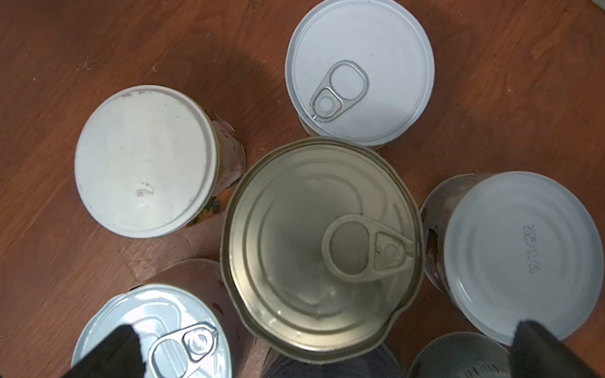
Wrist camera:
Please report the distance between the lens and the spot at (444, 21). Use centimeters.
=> about 24.3 cm
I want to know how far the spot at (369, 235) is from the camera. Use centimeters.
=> about 14.5 cm
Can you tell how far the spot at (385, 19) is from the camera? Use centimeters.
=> about 18.6 cm
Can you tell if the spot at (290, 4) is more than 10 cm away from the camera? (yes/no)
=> yes
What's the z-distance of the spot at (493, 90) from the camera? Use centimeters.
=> about 24.2 cm
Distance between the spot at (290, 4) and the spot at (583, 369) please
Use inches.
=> about 9.4 in
